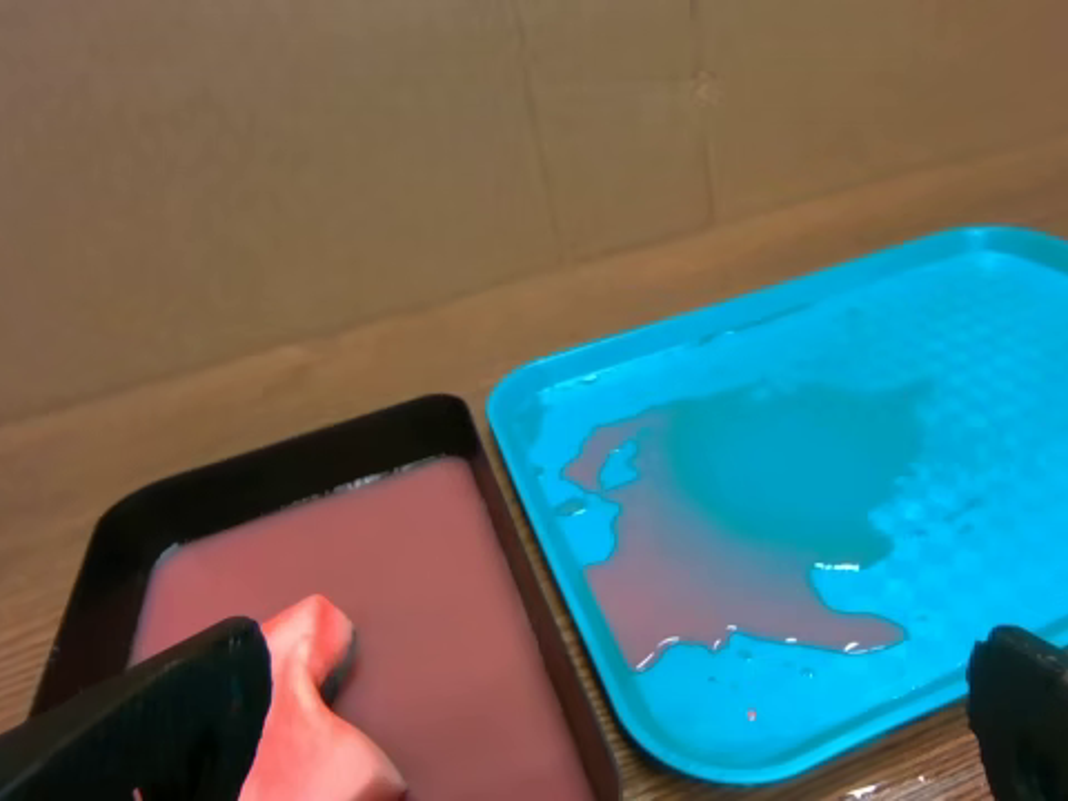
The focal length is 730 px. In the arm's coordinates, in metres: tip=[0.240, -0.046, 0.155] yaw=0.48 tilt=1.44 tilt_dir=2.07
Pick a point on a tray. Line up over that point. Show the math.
Tray: pixel (982, 432)
Going straight down, the gripper lands: below the picture
Offset right in the picture ≈ 0.166 m
Offset up in the picture ≈ 0.238 m
Picture right, in the arm's axes = (cos(yaw), sin(yaw)) = (cos(0.48), sin(0.48)) = (0.887, 0.462)
Picture up, in the arm's axes = (-sin(yaw), cos(yaw)) = (-0.462, 0.887)
Move = offset right × picture right + offset up × picture up = 0.166 × (0.887, 0.462) + 0.238 × (-0.462, 0.887) = (0.037, 0.288) m
Goal = tip + move = (0.240, -0.046) + (0.037, 0.288) = (0.277, 0.242) m
Distance to move = √(0.037² + 0.288²) = 0.290 m
Lined up before moving (within 0.02 m)? 0.290 ≥ 0.02, so no
